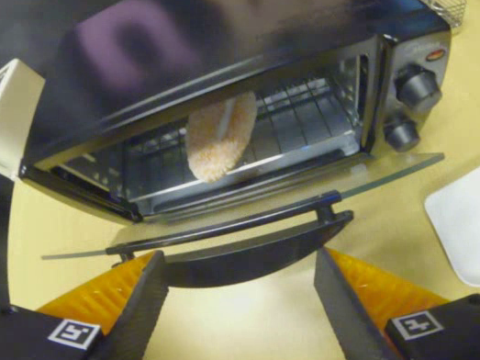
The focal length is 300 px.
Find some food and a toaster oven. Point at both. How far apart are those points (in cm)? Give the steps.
Food: pixel (219, 128), depth ≈ 25.0 cm
Toaster oven: pixel (284, 25), depth ≈ 17.7 cm
Offset across the image ≈ 8.5 cm
Depth offset = 25.0 - 17.7 = 7.3 cm
Total distance = √(offset across the image² + depth offset²) = √(8.5² + 7.3²) = 11.2 cm
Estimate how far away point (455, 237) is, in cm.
23.2
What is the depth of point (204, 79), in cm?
17.1
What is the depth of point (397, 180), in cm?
29.5
